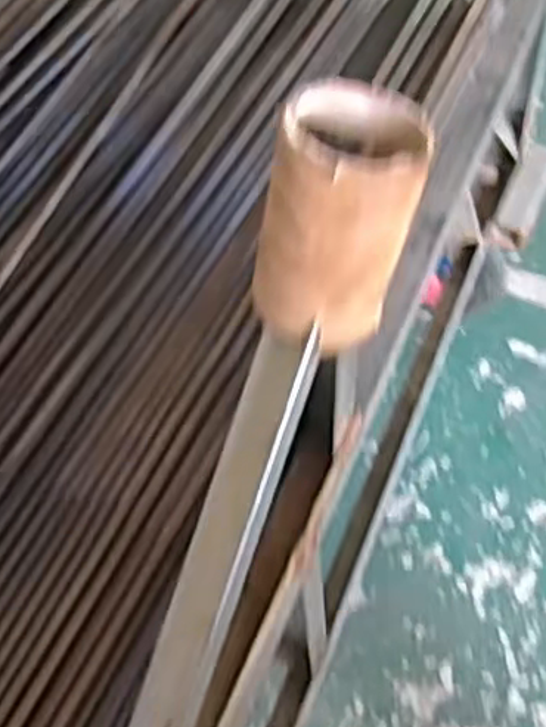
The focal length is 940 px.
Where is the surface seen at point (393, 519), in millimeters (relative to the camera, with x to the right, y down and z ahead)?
(212, 271, 1679)

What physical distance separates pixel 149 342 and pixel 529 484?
1125 mm

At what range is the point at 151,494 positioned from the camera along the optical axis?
69.9 cm

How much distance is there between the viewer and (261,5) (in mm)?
1010

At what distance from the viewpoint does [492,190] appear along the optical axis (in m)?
1.486

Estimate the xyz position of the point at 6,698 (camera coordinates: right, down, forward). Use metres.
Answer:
(-0.170, 0.212, 0.636)

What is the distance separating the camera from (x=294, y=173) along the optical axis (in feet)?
1.647

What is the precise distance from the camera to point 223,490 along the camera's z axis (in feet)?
2.037

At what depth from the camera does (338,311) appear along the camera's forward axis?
1.856 feet

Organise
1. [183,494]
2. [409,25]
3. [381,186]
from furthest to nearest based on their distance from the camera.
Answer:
[409,25] > [183,494] > [381,186]

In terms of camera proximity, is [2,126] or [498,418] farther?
[498,418]

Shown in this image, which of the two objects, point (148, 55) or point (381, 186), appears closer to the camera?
point (381, 186)

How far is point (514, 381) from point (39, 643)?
4.397 feet

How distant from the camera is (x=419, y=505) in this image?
1.698m

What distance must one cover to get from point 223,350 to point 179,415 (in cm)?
6.2

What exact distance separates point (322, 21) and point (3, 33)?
1.258 feet

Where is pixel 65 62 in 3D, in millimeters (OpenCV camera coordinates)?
(-228, -331, 1022)

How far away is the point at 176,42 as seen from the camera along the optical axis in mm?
996

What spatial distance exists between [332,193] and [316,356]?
0.127 meters

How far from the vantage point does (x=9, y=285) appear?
83.6cm

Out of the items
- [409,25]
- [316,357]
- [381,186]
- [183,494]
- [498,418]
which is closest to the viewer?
[381,186]

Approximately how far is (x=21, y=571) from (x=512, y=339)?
53.77 inches

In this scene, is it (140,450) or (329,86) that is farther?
(140,450)
